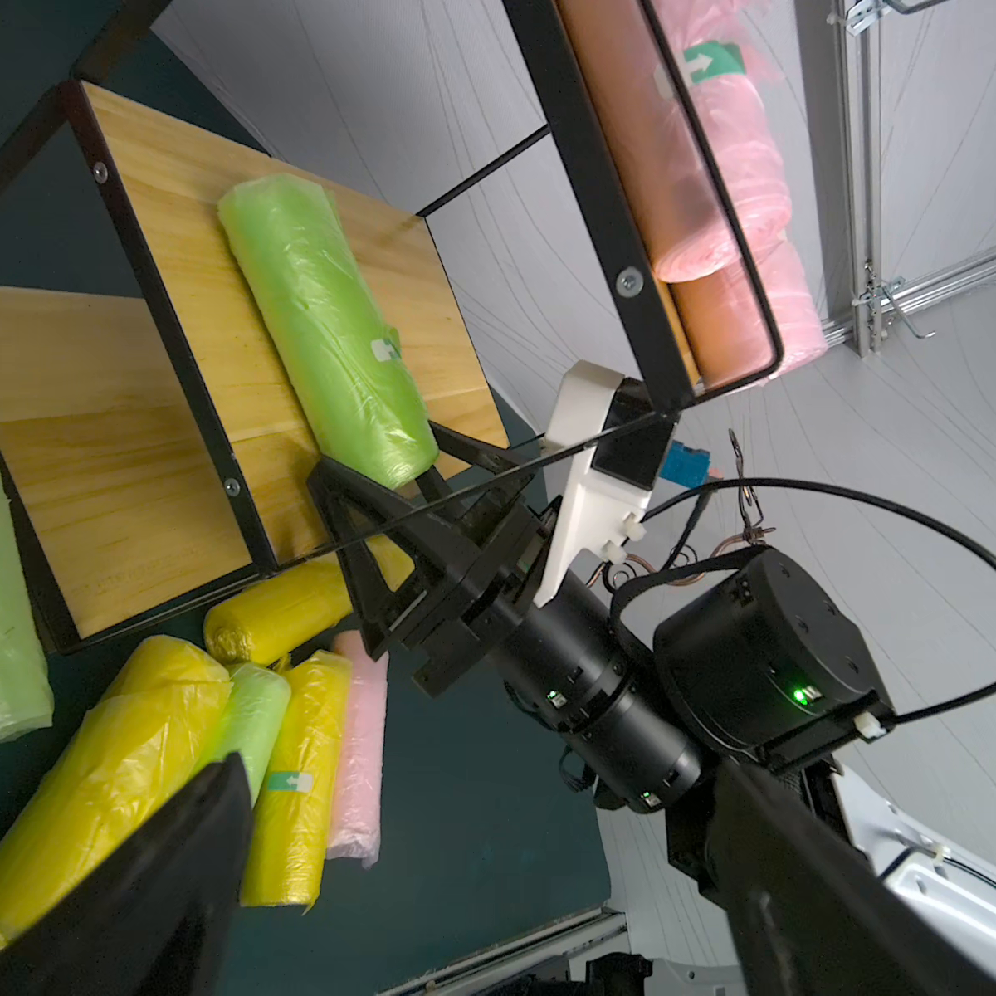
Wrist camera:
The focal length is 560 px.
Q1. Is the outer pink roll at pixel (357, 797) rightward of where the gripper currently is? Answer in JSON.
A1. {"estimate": false}

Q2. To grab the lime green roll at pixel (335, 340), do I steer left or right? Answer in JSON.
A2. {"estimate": "left"}

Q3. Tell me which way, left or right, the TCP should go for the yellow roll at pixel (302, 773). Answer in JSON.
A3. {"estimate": "left"}

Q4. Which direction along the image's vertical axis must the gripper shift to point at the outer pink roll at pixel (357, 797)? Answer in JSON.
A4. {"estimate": "down"}

